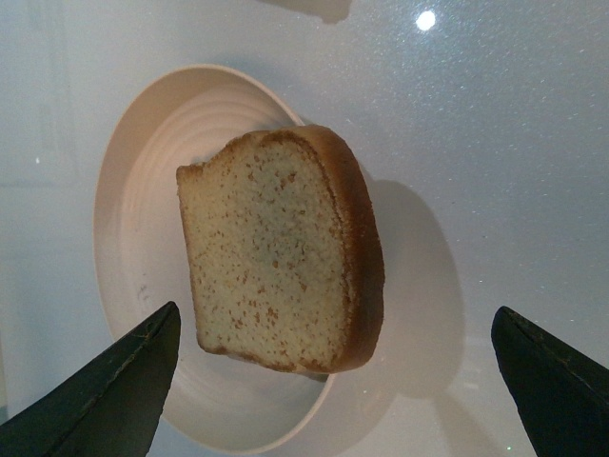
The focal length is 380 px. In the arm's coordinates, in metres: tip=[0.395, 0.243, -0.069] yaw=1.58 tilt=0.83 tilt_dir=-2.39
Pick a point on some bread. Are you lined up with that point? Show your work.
Bread: at (282, 237)
Spot straight below the gripper: (437, 292)
Offset right in the image ~ -0.047 m
Offset up in the image ~ 0.022 m
Image right, in the arm's axes = (cos(yaw), sin(yaw)) = (cos(1.58), sin(1.58)) = (-0.009, 1.000)
Image up, in the arm's axes = (-sin(yaw), cos(yaw)) = (-1.000, -0.009)
Move = offset right * image right + offset up * image up = -0.047 * (-0.009, 1.000) + 0.022 * (-1.000, -0.009) = (-0.022, -0.047) m
Goal = tip + move = (0.395, 0.243) + (-0.022, -0.047) = (0.373, 0.196) m
Distance to move = sqrt((-0.022)**2 + (-0.047)**2) = 0.052 m
Lined up (within 0.02 m)? 0.052 >= 0.02, so no
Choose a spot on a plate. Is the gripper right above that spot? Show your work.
Plate: at (235, 407)
Spot straight below the gripper: (437, 292)
Offset right in the image ~ -0.120 m
Offset up in the image ~ -0.078 m
Image right, in the arm's axes = (cos(yaw), sin(yaw)) = (cos(1.58), sin(1.58)) = (-0.009, 1.000)
Image up, in the arm's axes = (-sin(yaw), cos(yaw)) = (-1.000, -0.009)
Move = offset right * image right + offset up * image up = -0.120 * (-0.009, 1.000) + (-0.078) * (-1.000, -0.009) = (0.079, -0.119) m
Goal = tip + move = (0.395, 0.243) + (0.079, -0.119) = (0.474, 0.124) m
Distance to move = sqrt(0.079**2 + (-0.119)**2) = 0.143 m
Lined up (within 0.02 m)? 0.143 >= 0.02, so no
